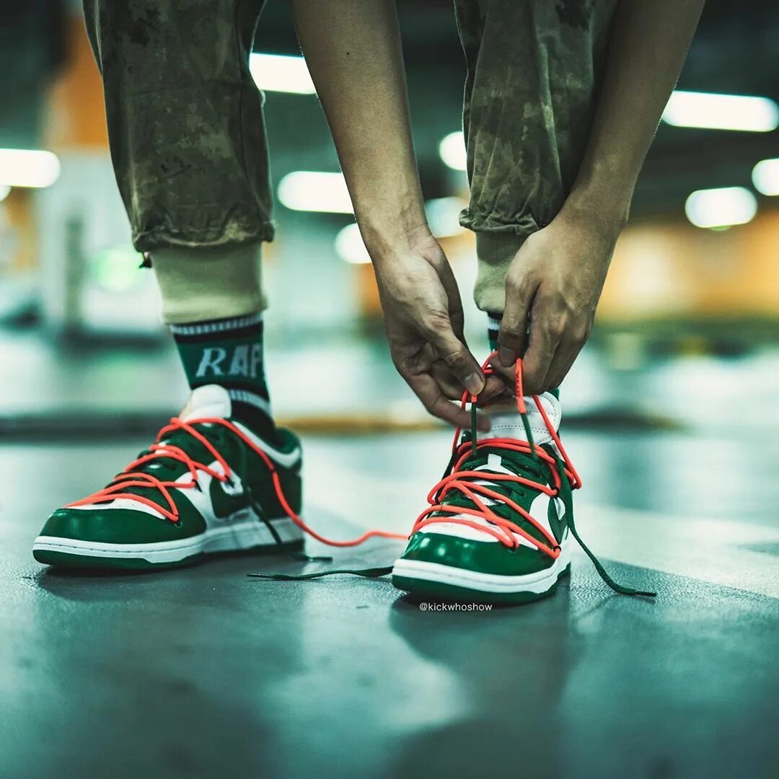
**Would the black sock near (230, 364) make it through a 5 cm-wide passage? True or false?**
False.

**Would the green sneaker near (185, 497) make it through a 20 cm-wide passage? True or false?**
True.

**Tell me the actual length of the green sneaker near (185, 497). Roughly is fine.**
29 cm.

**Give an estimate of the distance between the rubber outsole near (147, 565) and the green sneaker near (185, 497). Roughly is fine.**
8 cm.

